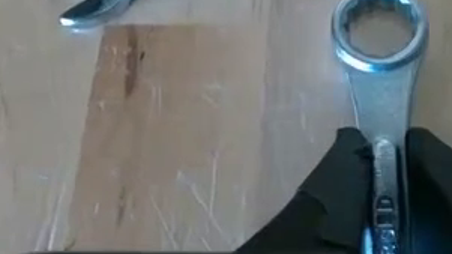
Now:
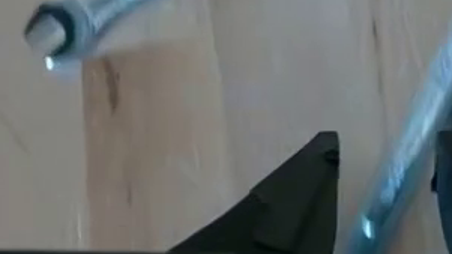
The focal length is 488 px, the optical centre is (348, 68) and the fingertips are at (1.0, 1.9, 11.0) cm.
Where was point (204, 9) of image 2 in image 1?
out of view
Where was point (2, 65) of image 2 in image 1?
[10, 13]
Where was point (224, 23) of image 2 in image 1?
[284, 19]
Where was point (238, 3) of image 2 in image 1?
out of view
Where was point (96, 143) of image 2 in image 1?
[97, 133]
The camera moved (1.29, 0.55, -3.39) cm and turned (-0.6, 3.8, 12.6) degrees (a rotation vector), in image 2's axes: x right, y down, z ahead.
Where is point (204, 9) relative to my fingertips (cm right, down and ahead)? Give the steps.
In image 1: out of view, so can't triangulate
Depth ≈ 15.7 cm
Right of the camera = (x - centre x) × depth / focal length = (204 - 348) × 15.7 / 488 = -4.6 cm
Down from the camera = (y - centre y) × depth / focal length = (9 - 68) × 15.7 / 488 = -1.9 cm
Offset = (right, down, depth) - fingertips = (-4.6, -1.9, 15.7) - (1.0, 1.9, 11.0) = (-5.6, -3.8, 4.7) cm
If I closed now, would that point be between the fingertips? no
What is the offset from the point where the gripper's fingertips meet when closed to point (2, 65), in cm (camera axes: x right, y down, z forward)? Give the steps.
In image 1: (10, 13)
Lens distortion: small
Without the rotation = (10, 13) rotated by (0.6, -3.8, -12.6) degrees = (-45, 88)
Disparity in x = -45 - 2 = -47 px
Pixels from centre = -45 - 348 = -393 px
Depth = (focal length × move right - pixels from centre × move ahead) / disparity = (488 × 1.29 - (-393) × (-3.39)) / (-47) = (629.52 - 1332.27) / (-47) = -702.75 / (-47) = 15.0 cm
Right of the camera = (x - centre x) × depth / focal length = (2 - 348) × 15.0 / 488 = -10.6 cm
Down from the camera = (y - centre y) × depth / focal length = (65 - 68) × 15.0 / 488 = -0.1 cm
Offset = (right, down, depth) - fingertips = (-10.6, -0.1, 15.0) - (1.0, 1.9, 11.0) = (-11.6, -2.0, 4.0) cm
If I closed now, would that point be between the fingertips? no
